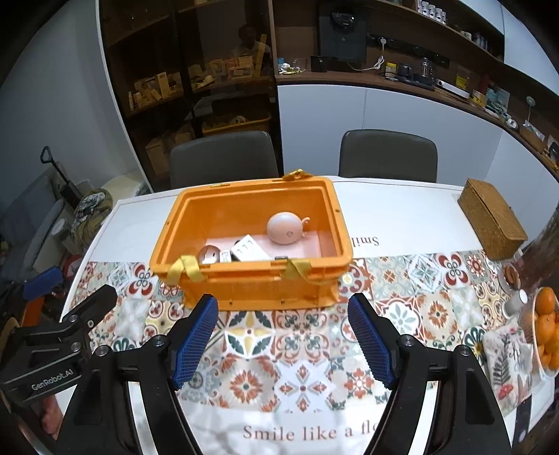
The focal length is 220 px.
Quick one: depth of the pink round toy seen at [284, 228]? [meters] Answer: Approx. 0.414 m.
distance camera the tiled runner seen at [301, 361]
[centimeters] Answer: Approx. 31.4 cm.
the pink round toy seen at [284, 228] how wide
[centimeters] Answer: Approx. 7.7 cm.
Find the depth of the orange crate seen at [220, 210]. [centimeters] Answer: Approx. 41.8 cm.
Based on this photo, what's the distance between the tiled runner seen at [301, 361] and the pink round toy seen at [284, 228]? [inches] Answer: Approx. 9.6 in.
